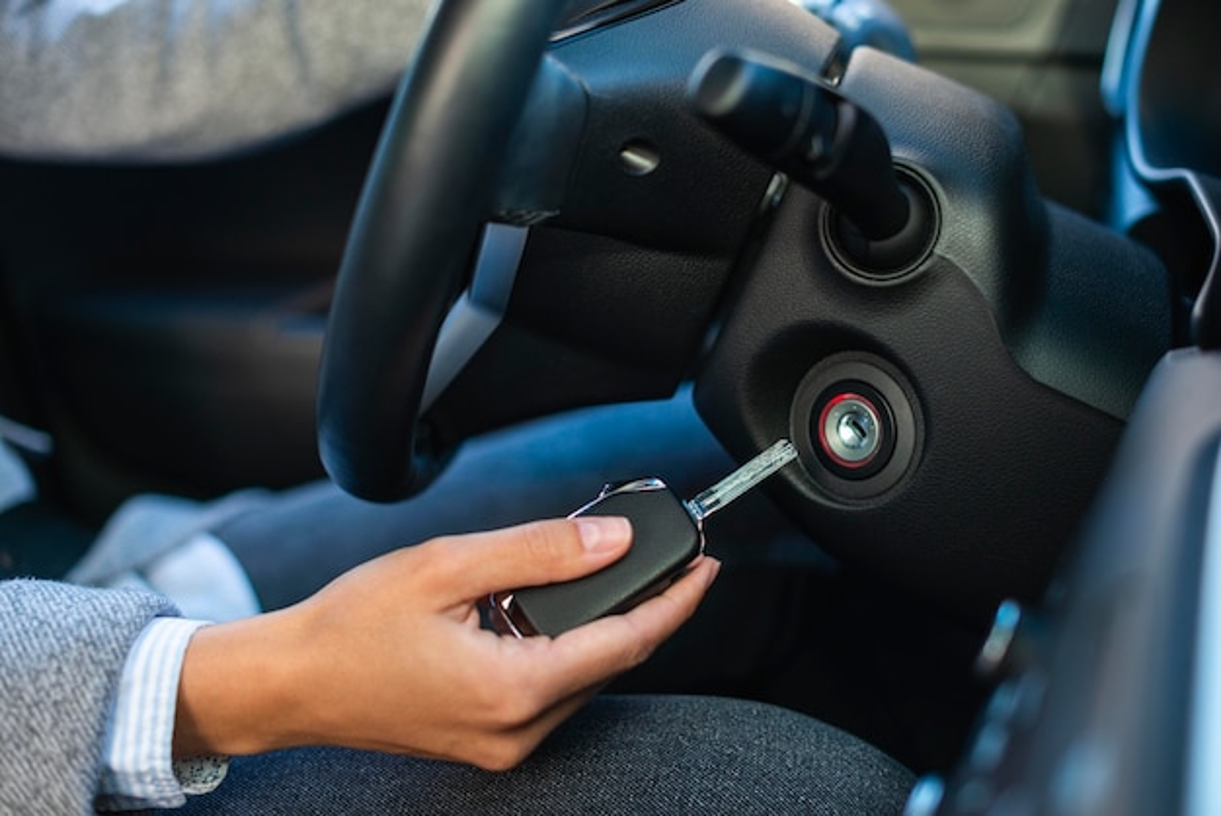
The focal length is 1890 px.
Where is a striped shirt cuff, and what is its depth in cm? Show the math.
Position in the image: (147, 723)
Opposite edges: (133, 809), (164, 617)
Size in the image = √((164 − 133)² + (809 − 617)²) = 194 px
Actual size ≈ 6.6 cm
Distance = focal length × actual size / size in the image = 1890 × 6.6 / 194 = 64.3 cm
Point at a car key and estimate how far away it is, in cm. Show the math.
Position in the image: (646, 553)
Opposite edges: (502, 631), (790, 444)
Size in the image = √((790 − 502)² + (631 − 444)²) = 343 px
Actual size ≈ 11.8 cm
Distance = focal length × actual size / size in the image = 1890 × 11.8 / 343 = 65.0 cm
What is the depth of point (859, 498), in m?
0.732
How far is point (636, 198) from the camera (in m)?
0.698
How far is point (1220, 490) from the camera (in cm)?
52.3
